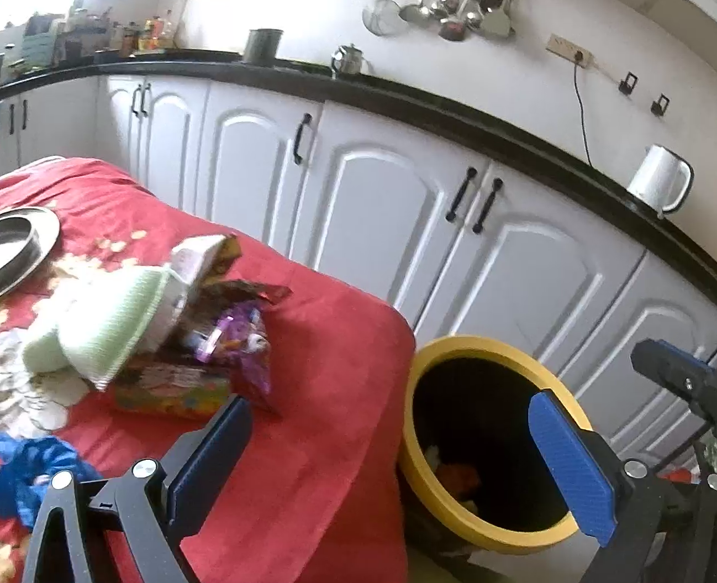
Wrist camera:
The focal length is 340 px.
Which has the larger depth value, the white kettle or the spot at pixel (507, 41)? The spot at pixel (507, 41) sits farther back.
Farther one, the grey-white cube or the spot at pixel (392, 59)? I'd need a view that shows the grey-white cube, and this one doesn't.
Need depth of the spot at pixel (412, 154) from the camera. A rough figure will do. The spot at pixel (412, 154) sits about 26 in away.
